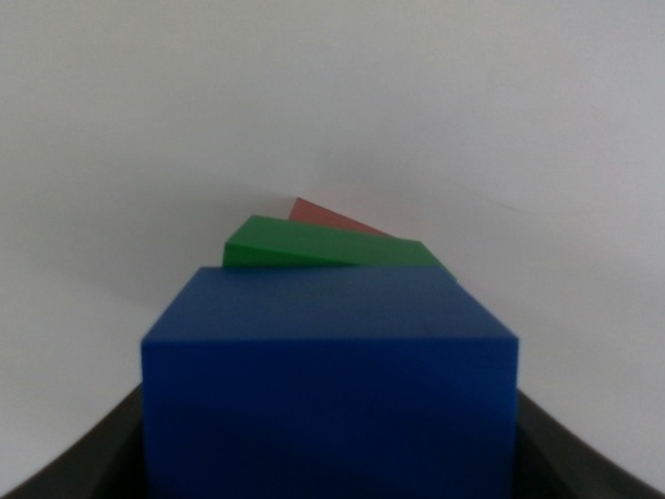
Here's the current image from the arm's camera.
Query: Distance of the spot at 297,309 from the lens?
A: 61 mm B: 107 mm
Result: B
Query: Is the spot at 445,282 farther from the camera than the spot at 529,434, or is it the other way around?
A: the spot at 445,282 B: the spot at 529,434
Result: A
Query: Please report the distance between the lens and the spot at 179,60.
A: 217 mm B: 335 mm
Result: A
